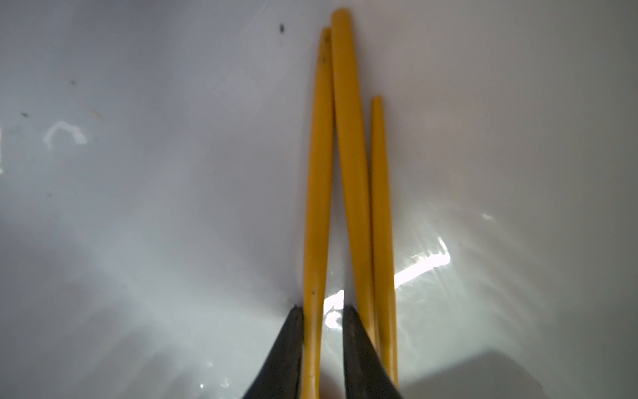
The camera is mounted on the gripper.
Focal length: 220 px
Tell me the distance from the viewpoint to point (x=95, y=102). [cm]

about 7.1 cm

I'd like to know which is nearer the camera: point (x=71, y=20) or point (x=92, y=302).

point (x=71, y=20)

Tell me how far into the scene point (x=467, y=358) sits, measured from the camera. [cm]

about 9.6 cm

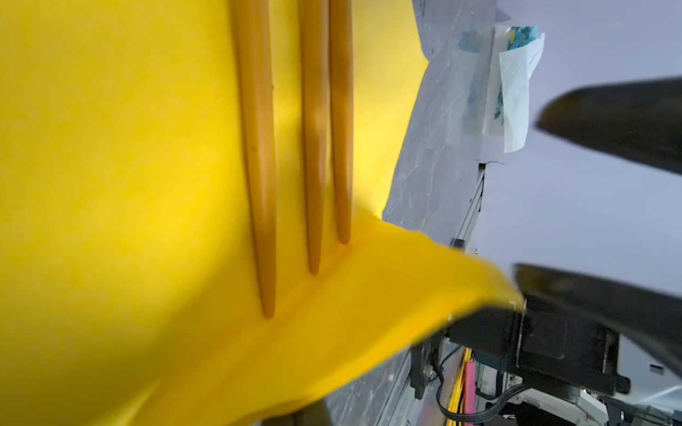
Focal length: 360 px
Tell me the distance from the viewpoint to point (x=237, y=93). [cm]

about 8.3 cm

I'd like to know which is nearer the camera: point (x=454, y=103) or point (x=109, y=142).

point (x=109, y=142)

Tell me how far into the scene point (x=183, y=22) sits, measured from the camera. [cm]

about 6.6 cm

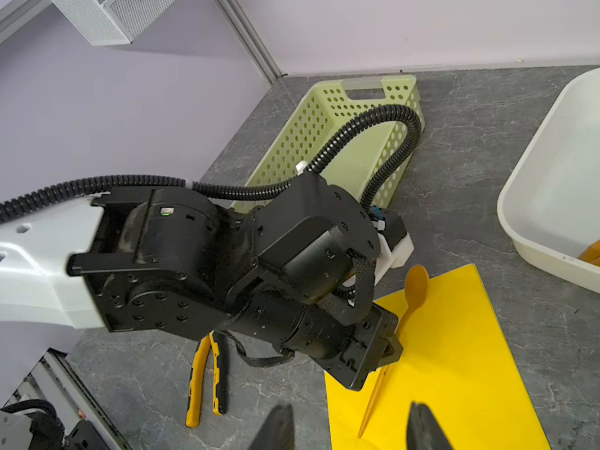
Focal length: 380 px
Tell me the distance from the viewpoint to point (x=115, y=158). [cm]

about 78.6 cm

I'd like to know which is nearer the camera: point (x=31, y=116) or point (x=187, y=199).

point (x=187, y=199)

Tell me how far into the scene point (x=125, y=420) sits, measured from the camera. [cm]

about 58.3 cm

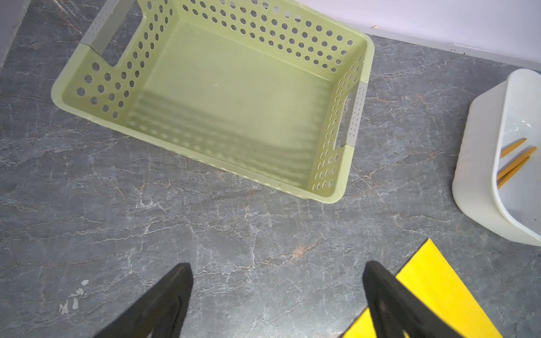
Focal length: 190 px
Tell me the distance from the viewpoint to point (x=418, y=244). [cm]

about 28.5 cm

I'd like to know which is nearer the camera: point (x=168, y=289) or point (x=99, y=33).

point (x=168, y=289)

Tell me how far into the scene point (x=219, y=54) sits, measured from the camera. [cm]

about 29.7 cm

